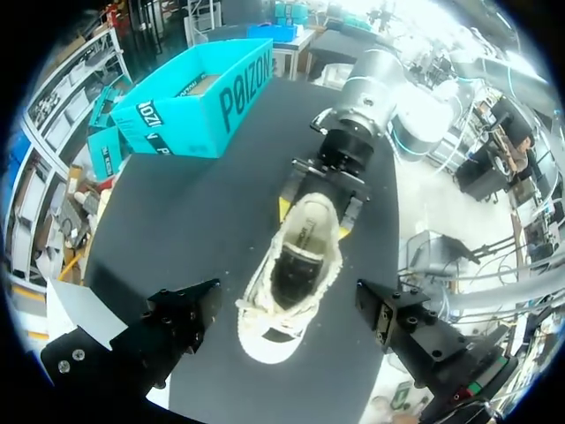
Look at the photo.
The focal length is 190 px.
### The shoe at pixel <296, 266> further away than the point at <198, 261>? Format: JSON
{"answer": false}

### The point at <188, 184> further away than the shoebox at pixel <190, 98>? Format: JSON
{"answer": true}

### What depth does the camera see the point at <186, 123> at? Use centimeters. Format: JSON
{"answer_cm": 26.4}

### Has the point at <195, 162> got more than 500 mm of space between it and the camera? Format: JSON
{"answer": false}

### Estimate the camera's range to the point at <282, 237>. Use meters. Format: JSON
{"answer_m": 0.213}

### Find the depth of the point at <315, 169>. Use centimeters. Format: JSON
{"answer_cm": 28.2}

